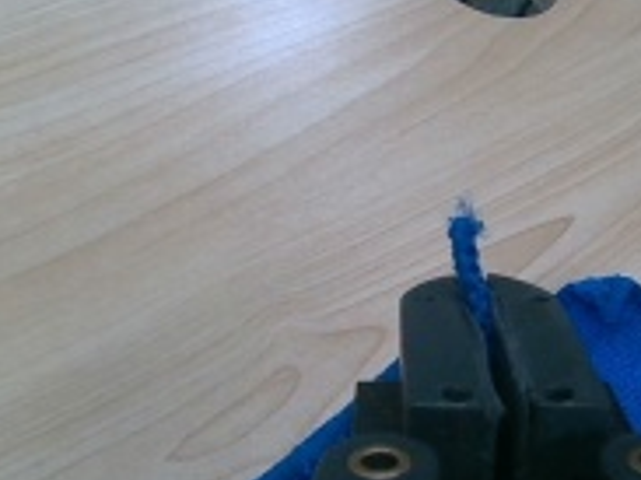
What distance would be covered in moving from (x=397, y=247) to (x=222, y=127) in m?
0.066

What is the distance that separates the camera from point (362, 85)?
253 mm

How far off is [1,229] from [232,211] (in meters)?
0.059

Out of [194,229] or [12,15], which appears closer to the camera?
[194,229]

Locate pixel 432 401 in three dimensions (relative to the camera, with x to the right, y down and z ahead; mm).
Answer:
(12, 17, 81)

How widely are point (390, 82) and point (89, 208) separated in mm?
104

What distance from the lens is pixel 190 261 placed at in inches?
8.08

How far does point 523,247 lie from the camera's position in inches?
8.55

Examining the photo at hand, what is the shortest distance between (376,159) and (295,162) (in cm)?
2.4

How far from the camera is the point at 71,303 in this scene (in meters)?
0.195

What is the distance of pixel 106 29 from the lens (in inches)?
10.18

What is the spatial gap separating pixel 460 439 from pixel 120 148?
0.171 m

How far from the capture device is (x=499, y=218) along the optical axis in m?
0.223

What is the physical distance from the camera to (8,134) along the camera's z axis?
0.746 ft

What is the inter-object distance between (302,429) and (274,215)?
65 mm

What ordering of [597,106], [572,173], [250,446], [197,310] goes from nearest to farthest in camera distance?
[250,446]
[197,310]
[572,173]
[597,106]

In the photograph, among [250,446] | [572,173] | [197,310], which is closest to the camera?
[250,446]

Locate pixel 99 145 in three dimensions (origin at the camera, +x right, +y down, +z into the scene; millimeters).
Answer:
(-62, -27, 228)

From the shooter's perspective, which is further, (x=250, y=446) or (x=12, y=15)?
(x=12, y=15)

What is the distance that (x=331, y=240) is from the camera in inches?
8.39

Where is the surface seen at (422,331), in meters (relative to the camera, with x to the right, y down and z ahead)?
(0.013, 0.012, 0.098)

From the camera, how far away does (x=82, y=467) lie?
0.556 feet

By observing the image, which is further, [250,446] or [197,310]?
[197,310]
